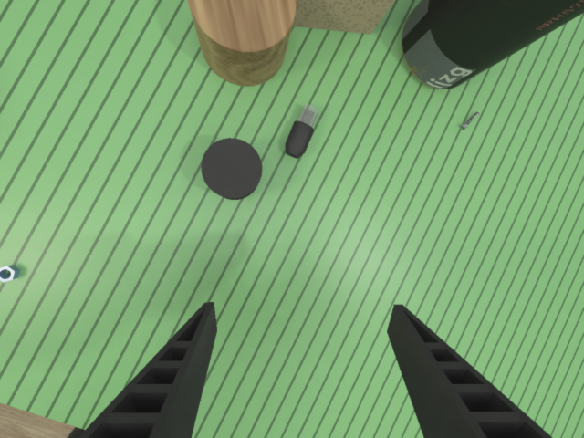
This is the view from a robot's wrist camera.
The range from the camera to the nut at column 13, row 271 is 0.177 m.
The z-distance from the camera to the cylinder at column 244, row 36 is 0.158 m.
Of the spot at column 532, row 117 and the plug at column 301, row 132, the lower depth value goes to the plug at column 301, row 132.
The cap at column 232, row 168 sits 0.174 m from the camera.
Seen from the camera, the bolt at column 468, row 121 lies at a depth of 0.232 m.
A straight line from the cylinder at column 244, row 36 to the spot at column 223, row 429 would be 0.278 m long.
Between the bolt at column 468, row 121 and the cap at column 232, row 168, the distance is 0.208 m.
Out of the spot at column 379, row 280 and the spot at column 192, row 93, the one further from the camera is the spot at column 379, row 280.
